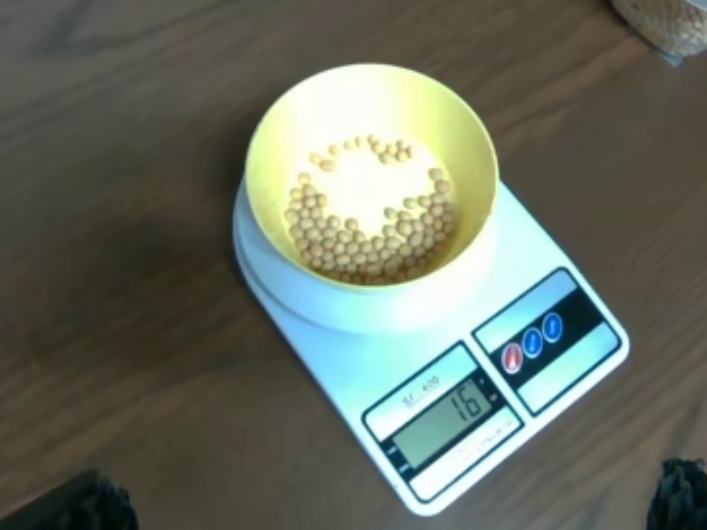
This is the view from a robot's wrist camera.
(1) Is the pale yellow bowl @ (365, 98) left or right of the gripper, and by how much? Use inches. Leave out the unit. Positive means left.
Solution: +0.6
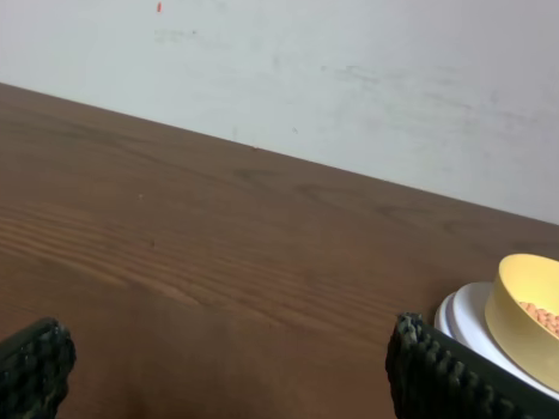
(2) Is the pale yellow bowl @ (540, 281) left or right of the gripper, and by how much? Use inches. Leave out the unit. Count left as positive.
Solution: -10.4
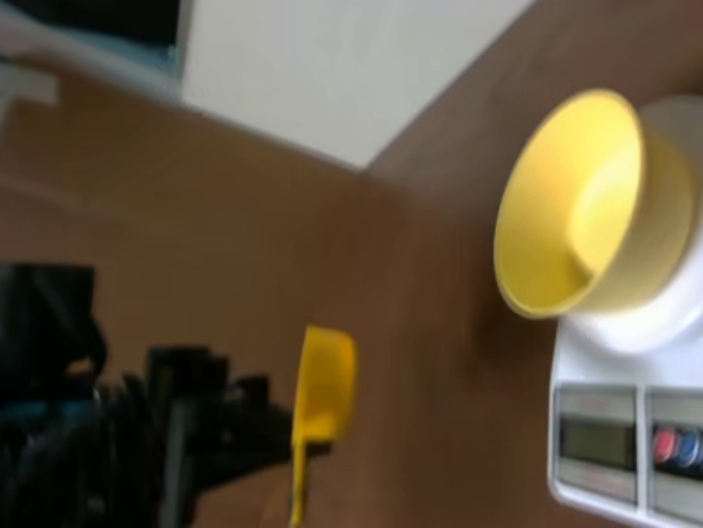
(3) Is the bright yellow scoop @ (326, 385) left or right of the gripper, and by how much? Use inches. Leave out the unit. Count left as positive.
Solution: +2.2
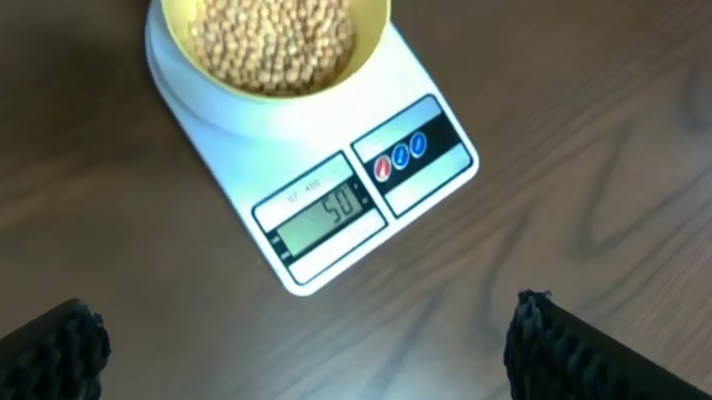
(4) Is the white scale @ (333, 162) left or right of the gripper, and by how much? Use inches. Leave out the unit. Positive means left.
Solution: -0.6
